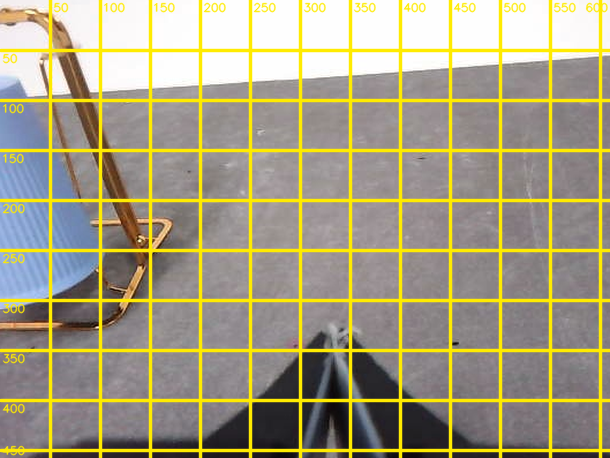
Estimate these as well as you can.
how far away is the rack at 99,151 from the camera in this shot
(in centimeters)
33.1 cm, roughly.
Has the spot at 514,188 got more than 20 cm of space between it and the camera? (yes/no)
Yes
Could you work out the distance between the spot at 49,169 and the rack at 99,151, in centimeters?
I'd say 4.7 cm.
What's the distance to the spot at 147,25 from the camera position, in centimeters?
Around 71.6 cm.
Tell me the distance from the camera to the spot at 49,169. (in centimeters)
It's about 28.7 cm away.
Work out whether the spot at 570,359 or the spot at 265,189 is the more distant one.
The spot at 265,189, I'd say.
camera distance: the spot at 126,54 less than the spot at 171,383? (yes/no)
No
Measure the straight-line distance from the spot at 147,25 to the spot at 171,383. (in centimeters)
About 57.5 cm.
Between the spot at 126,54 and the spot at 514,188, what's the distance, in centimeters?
Around 56.4 cm, point to point.
